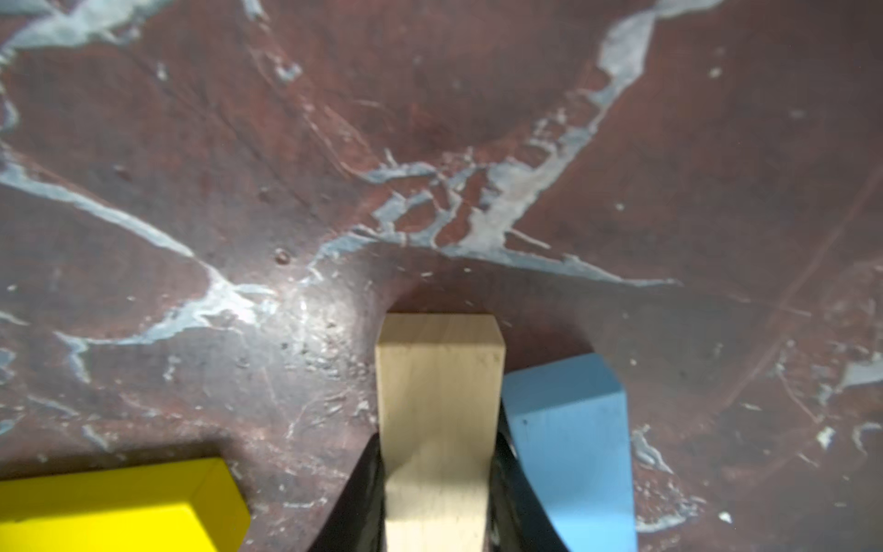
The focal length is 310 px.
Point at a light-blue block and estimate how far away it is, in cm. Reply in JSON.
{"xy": [565, 397], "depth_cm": 7.7}
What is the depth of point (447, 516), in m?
0.086
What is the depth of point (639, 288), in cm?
8.0
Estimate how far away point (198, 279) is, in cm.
8.0
